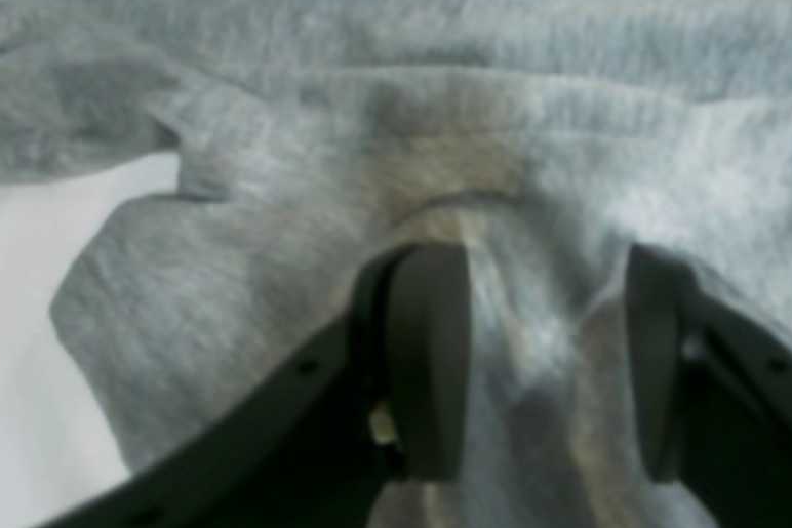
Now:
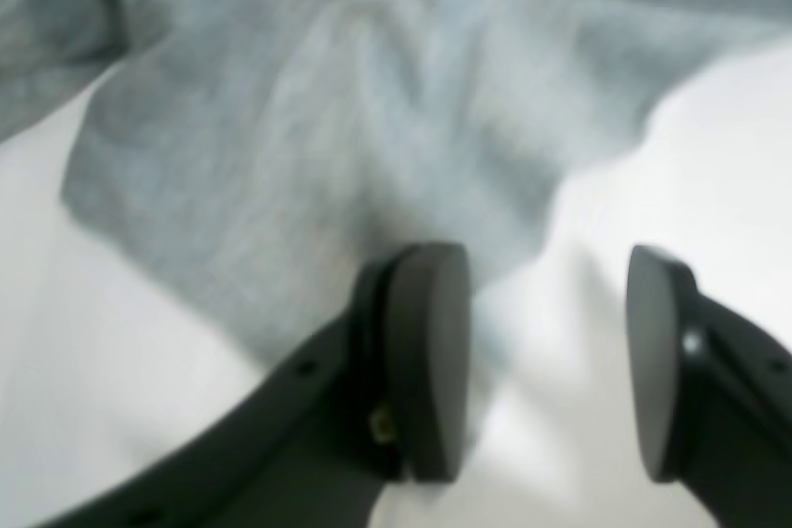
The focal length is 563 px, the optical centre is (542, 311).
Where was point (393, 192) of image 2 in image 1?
hidden
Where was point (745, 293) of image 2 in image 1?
out of view
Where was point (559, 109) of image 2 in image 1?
hidden
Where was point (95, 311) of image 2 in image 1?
[58, 465]
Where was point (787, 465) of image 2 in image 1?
on the gripper
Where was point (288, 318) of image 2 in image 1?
out of view
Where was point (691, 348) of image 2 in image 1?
on the gripper
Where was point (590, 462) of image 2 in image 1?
out of view
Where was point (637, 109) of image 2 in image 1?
hidden
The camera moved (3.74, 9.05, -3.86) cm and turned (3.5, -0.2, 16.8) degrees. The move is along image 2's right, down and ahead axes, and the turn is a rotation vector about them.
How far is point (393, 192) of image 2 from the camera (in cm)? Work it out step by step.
In image 1: hidden, so can't triangulate
Depth by eye ~ 16.6 cm
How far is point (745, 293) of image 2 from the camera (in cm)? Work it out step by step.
In image 1: out of view, so can't triangulate
Depth by eye ~ 14.4 cm
